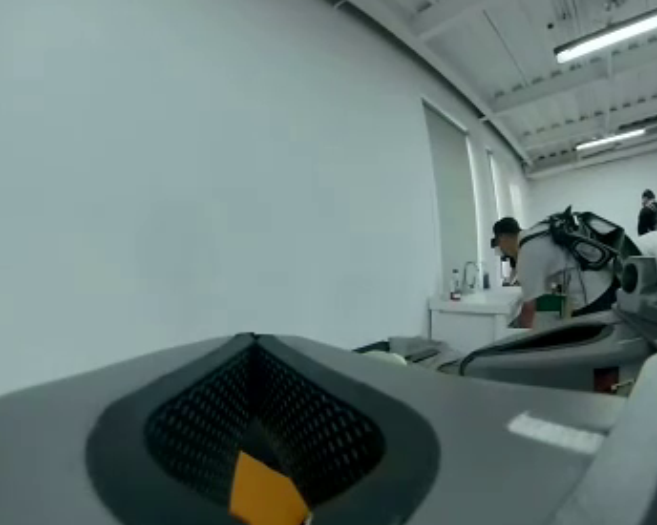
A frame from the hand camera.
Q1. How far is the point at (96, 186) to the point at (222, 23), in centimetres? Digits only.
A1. 86.5

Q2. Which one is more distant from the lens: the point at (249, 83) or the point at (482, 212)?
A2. point at (482, 212)

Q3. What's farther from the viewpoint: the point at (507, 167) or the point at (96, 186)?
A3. point at (507, 167)

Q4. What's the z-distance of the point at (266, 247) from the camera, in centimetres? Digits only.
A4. 102.9

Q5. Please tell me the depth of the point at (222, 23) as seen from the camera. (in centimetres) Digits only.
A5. 87.1

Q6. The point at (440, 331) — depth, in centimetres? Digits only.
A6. 180.0

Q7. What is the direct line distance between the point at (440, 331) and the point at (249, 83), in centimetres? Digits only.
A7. 171.1

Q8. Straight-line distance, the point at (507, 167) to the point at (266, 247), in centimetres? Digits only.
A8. 449.0

